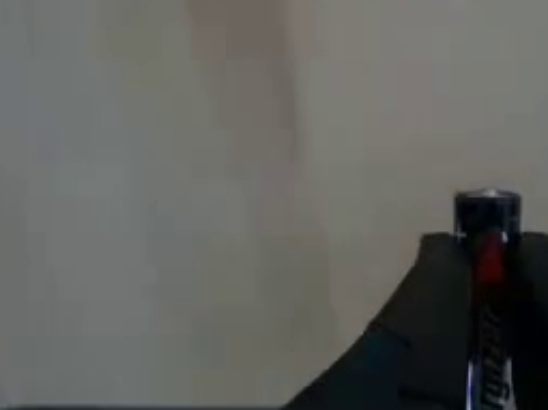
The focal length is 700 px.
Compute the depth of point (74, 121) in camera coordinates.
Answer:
The depth is 18.6cm.
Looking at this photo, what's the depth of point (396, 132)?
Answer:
I'd say 16.7cm.
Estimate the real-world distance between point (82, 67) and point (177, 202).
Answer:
4.2cm
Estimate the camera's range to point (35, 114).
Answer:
I'd say 18.9cm.
